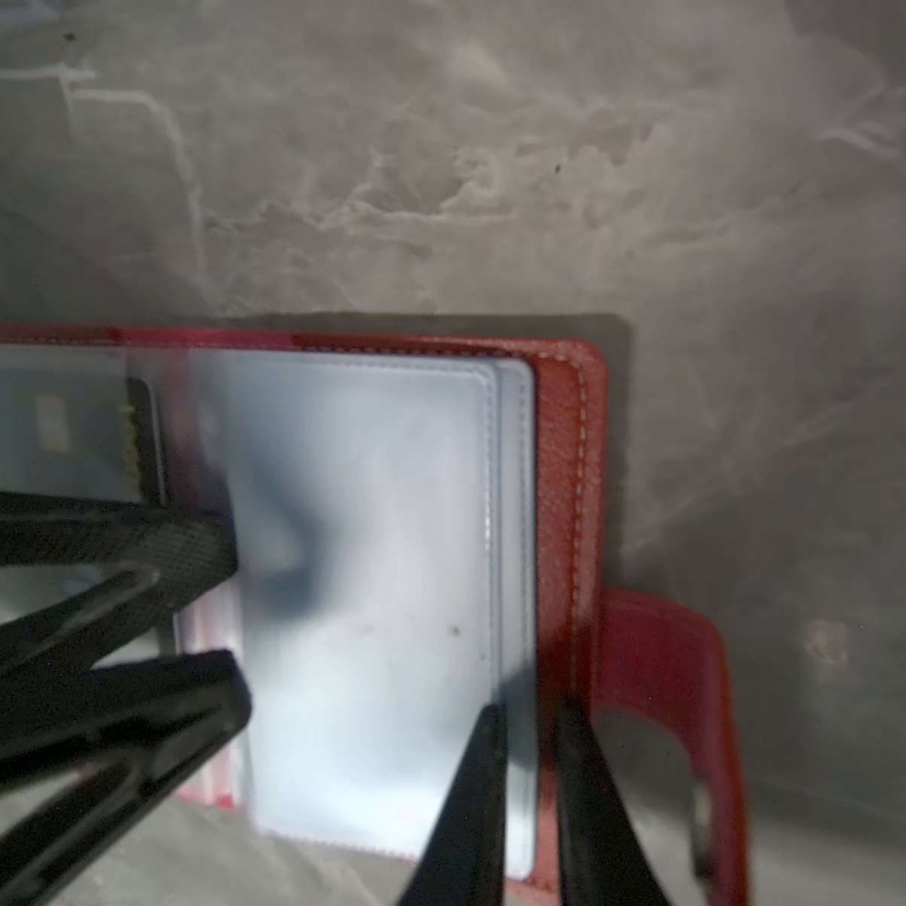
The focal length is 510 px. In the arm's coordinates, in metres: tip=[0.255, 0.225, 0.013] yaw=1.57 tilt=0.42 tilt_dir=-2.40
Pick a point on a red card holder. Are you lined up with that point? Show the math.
Red card holder: pixel (657, 668)
Spot straight below the gripper: (520, 729)
Gap right in the image ≈ 0.024 m
Gap up in the image ≈ 0.013 m
Image right, in the arm's axes = (cos(yaw), sin(yaw)) = (cos(1.57), sin(1.57)) = (0.001, 1.000)
Image up, in the arm's axes = (-sin(yaw), cos(yaw)) = (-1.000, 0.001)
Move = gap right * image right + gap up * image up = 0.024 * (0.001, 1.000) + 0.013 * (-1.000, 0.001) = (-0.013, 0.024) m
Target = tip + move = (0.255, 0.225) + (-0.013, 0.024) = (0.242, 0.249) m
Distance to move = sqrt((-0.013)^2 + 0.024^2) = 0.027 m
Lined up (within 0.02 m)? 0.027 >= 0.02, so no
